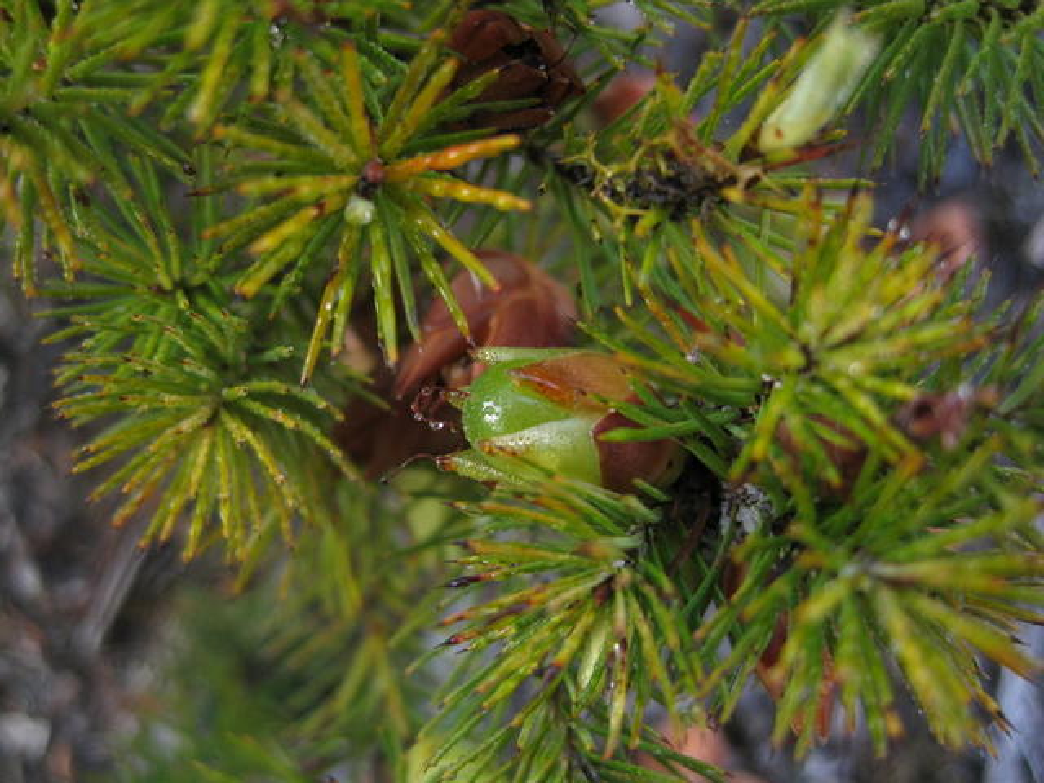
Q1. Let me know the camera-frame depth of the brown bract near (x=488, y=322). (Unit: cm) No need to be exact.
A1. 9 cm

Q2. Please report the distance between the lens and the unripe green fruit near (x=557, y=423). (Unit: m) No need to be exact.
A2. 0.08 m

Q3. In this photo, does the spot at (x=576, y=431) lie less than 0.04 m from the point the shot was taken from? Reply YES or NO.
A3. NO

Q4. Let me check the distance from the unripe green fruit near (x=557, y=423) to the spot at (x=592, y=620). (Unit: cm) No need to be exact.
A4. 1 cm

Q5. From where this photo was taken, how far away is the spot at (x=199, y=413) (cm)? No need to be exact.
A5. 8 cm

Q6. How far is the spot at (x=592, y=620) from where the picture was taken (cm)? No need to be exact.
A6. 7 cm

